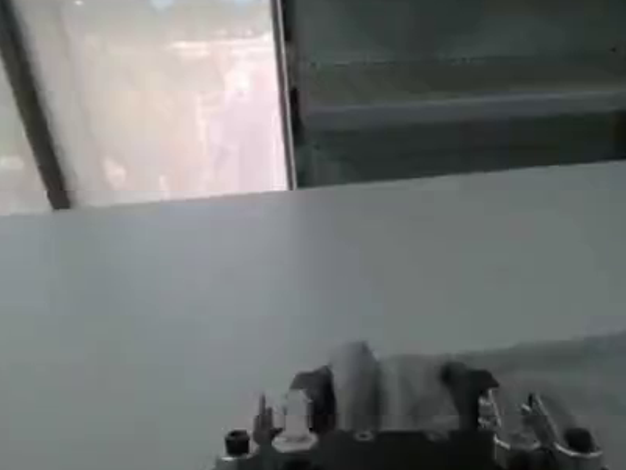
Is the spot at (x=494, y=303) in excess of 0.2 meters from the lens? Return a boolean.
True
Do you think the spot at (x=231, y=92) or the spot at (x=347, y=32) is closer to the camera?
The spot at (x=347, y=32)
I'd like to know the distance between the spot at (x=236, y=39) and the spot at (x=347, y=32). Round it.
0.3 meters
